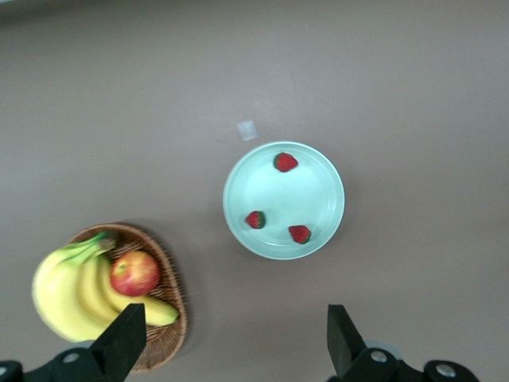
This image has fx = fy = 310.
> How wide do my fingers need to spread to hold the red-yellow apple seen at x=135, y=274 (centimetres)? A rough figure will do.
~8 cm
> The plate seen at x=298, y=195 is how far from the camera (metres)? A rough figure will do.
~0.52 m
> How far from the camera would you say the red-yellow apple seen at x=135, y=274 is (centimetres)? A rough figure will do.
~49 cm
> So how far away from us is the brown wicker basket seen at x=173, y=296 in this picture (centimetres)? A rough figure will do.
~54 cm
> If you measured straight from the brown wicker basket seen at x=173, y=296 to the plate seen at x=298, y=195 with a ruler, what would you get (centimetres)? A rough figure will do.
~28 cm
